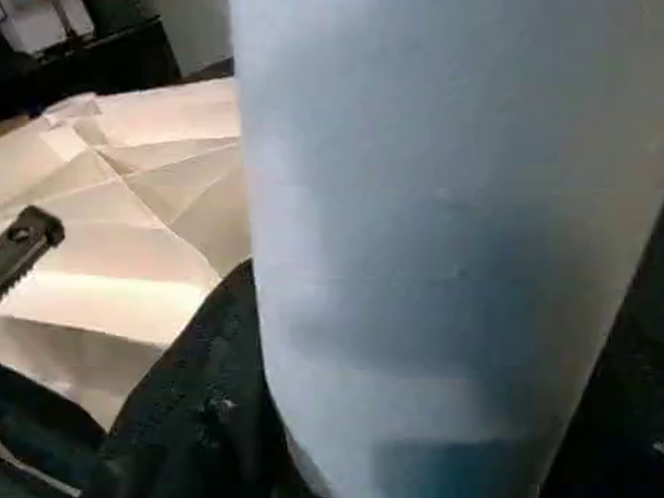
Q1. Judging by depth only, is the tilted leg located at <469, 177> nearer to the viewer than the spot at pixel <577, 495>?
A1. yes

